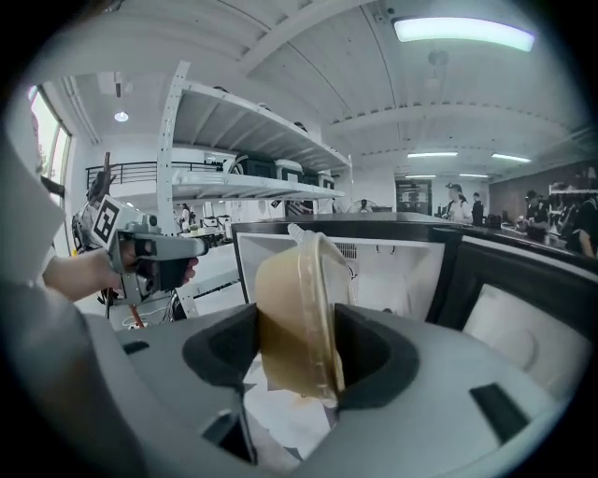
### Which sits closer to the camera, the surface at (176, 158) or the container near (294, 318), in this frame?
The container near (294, 318) is in front.

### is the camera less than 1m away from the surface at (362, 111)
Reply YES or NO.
NO

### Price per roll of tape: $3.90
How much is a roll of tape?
A roll of tape costs $3.90.

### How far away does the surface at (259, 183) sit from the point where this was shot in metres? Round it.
Around 0.7m.

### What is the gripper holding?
It is holding a tan container with a clear rim between its jaws.

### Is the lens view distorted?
Yes, it is a wide fisheye view with dark, rounded corners.

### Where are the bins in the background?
On the white metal shelf

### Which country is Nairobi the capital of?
Kenya

